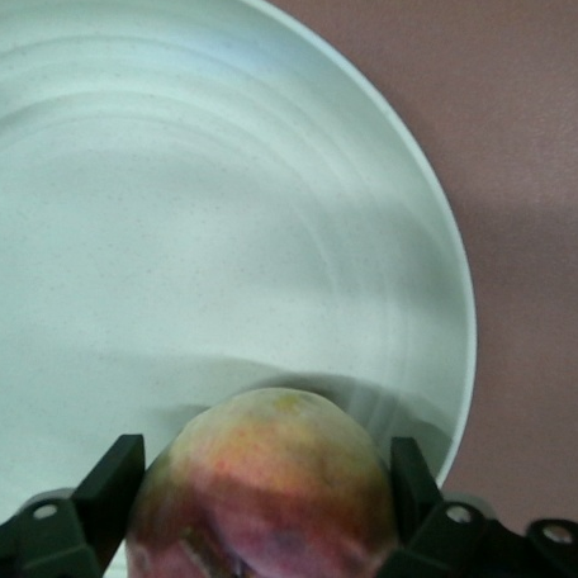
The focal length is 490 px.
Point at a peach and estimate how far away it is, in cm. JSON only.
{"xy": [270, 488], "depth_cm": 12.0}
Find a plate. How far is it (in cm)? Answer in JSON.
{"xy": [166, 211], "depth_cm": 16.2}
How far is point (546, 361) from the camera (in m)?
0.17
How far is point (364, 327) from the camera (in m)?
0.17
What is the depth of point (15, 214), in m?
0.16
